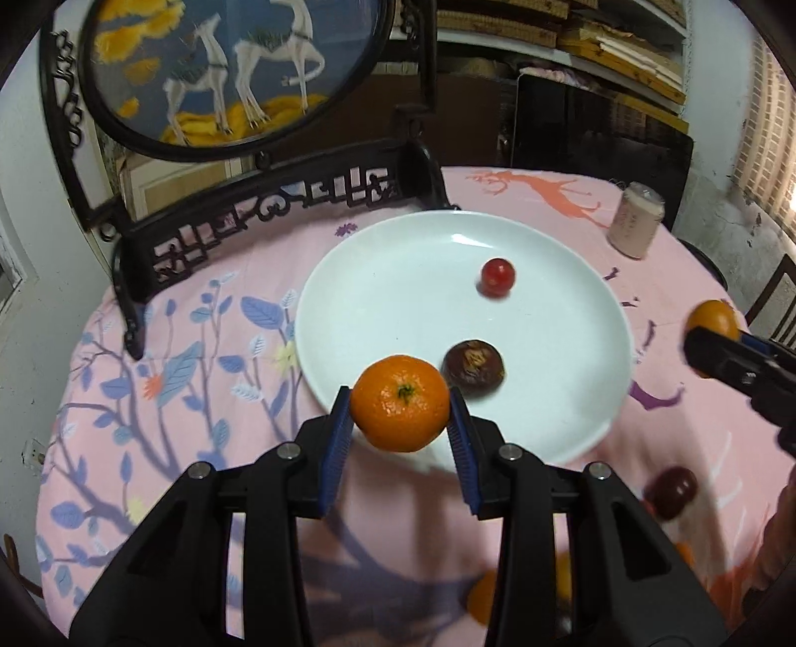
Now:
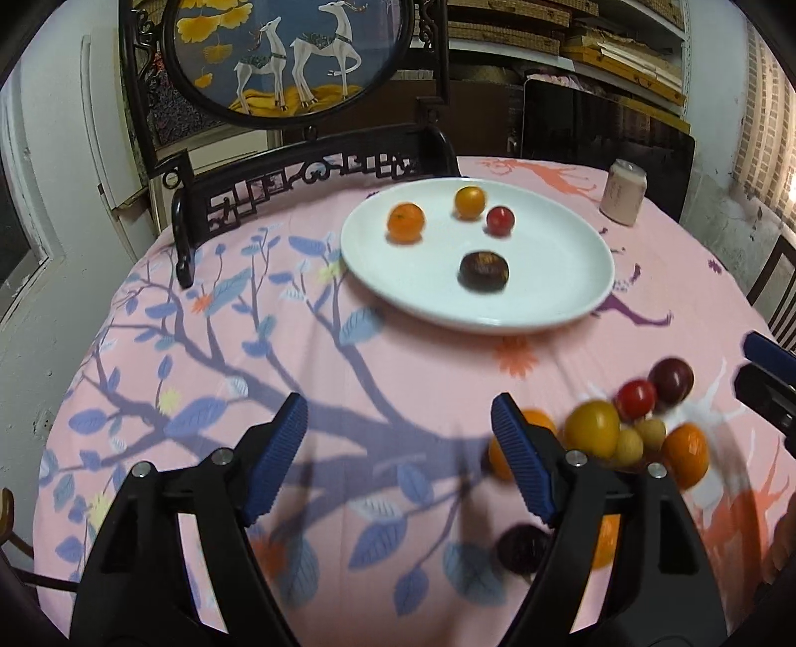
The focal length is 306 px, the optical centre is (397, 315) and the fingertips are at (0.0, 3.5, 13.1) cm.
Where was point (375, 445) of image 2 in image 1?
[349, 589]
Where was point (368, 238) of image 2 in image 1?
[334, 308]
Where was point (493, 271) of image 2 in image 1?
[486, 378]
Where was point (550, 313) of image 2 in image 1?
[553, 420]
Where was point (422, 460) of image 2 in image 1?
[398, 604]
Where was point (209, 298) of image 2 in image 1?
[160, 381]
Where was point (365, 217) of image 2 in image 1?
[331, 276]
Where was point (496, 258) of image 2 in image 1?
[489, 354]
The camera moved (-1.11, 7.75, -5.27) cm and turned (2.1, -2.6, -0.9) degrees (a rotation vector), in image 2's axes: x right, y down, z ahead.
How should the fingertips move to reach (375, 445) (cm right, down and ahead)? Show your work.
Same point in image 1: (349, 589)
Lens distortion: too large to triangulate
Estimated depth ≈ 16.1 cm
Right of the camera ≈ -1.3 cm
Down from the camera ≈ 7.3 cm
Offset = (right, down, depth) - fingertips = (-1.3, 7.3, 16.1) - (0.0, 3.5, 13.1) = (-1.3, 3.8, 3.0) cm
Between the fingers? no
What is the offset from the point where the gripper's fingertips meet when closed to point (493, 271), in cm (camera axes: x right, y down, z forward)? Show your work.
Same point in image 1: (486, 378)
Lens distortion: small
With the camera's turn undone = (486, 378) rotated by (-2.1, 2.6, 0.9) degrees = (501, 392)
Shift in y = 392 - 271 = 121 px
Pixels from centre = 392 - 315 = 77 px
Depth = (focal length · move down - pixels from centre · move ahead) / shift = (306 · 7.75 - 77 · (-5.27)) / 121 = (2371.5 - (-405.79)) / 121 = 2777.29 / 121 = 23.0 cm
Right of the camera ≈ 7.5 cm
Down from the camera ≈ -3.4 cm
Offset = (right, down, depth) - fingertips = (7.5, -3.4, 23.0) - (0.0, 3.5, 13.1) = (7.5, -6.9, 9.9) cm
Between the fingers? no
